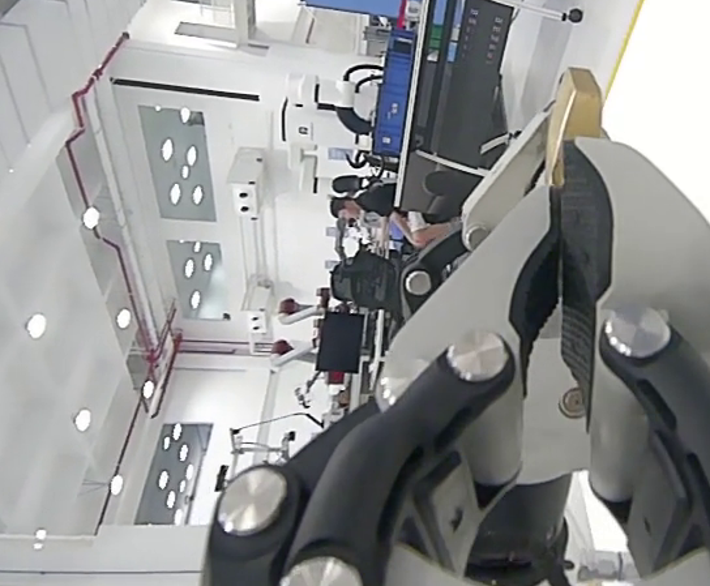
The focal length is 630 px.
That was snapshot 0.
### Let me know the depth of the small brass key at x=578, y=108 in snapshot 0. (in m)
0.16 m

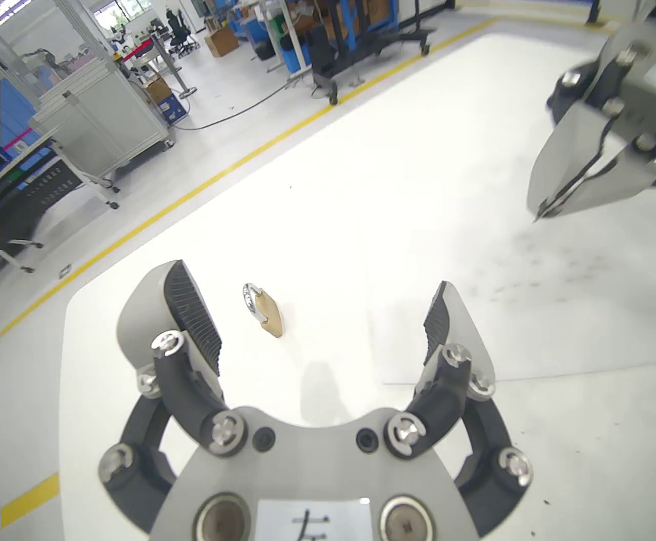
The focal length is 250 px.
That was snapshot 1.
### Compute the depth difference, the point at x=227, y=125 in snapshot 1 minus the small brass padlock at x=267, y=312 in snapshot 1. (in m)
2.03 m

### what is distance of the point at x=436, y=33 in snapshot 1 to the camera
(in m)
2.10 m

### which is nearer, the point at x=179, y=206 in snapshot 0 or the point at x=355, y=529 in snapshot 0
the point at x=355, y=529 in snapshot 0

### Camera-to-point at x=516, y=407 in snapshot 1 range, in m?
0.17 m

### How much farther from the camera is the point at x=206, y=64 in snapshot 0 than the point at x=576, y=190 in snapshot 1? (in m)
5.56 m

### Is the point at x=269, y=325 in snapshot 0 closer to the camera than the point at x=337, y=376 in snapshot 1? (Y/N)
N

